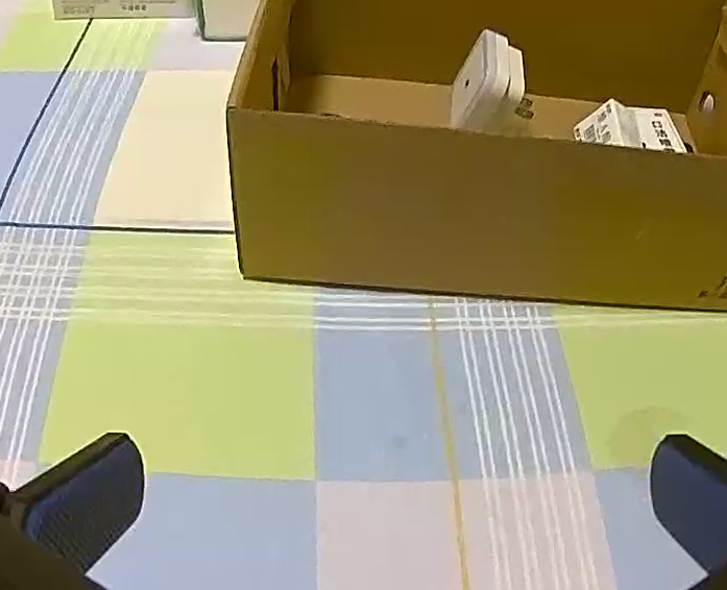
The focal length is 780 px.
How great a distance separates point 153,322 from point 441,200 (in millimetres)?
179

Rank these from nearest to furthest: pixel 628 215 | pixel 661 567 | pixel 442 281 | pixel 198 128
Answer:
pixel 661 567
pixel 628 215
pixel 442 281
pixel 198 128

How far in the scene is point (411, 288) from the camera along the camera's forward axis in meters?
0.461

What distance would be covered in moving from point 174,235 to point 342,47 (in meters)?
0.199

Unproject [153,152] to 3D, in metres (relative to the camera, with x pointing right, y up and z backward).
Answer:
(-0.149, 0.099, -0.530)

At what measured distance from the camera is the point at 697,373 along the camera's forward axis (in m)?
0.439

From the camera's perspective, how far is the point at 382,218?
415mm

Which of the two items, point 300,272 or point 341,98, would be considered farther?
point 341,98

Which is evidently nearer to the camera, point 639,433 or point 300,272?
point 639,433

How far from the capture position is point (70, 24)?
623 millimetres

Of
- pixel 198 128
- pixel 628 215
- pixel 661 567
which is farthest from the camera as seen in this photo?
pixel 198 128

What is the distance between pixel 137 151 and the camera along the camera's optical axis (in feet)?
1.736

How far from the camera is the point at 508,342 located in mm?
448

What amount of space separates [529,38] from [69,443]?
0.422m

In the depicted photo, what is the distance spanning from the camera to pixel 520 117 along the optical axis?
479 millimetres

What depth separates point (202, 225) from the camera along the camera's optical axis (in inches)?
19.35

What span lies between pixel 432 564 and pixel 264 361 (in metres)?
0.146

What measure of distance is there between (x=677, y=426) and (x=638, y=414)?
0.024 metres

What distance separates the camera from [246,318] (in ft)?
1.468

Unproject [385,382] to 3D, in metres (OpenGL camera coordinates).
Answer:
(0.012, -0.048, -0.426)

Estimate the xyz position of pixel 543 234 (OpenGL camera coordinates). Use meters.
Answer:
(0.098, 0.033, -0.417)

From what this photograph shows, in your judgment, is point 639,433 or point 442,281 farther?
point 442,281

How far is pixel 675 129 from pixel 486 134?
0.244 meters
